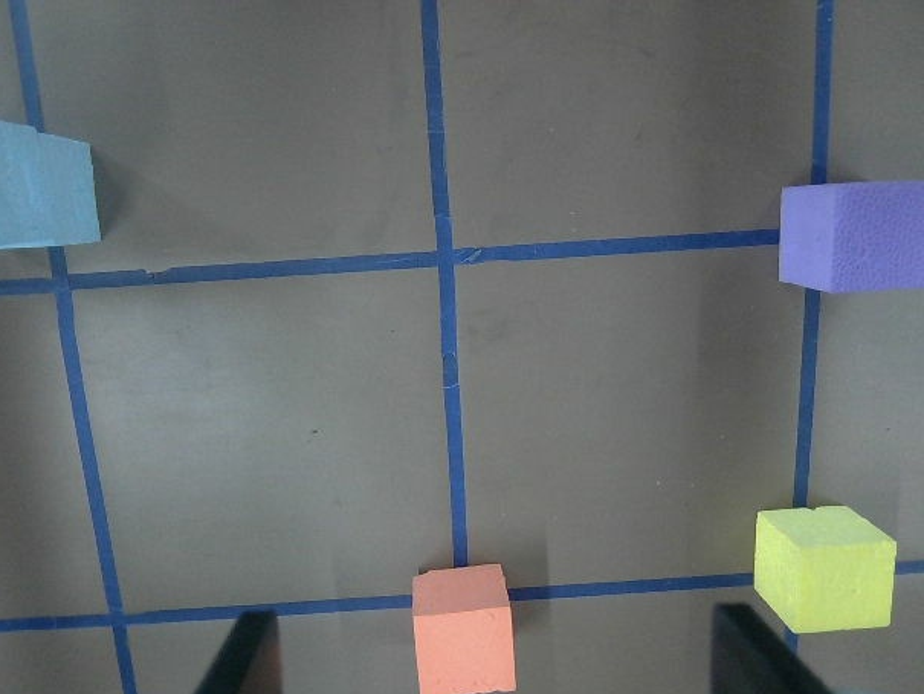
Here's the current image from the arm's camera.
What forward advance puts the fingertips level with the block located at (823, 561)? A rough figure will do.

26 cm

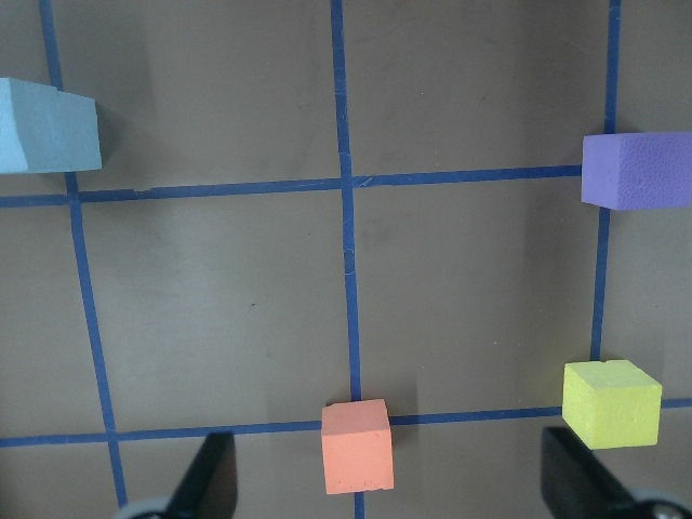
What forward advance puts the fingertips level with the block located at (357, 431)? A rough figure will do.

27 cm

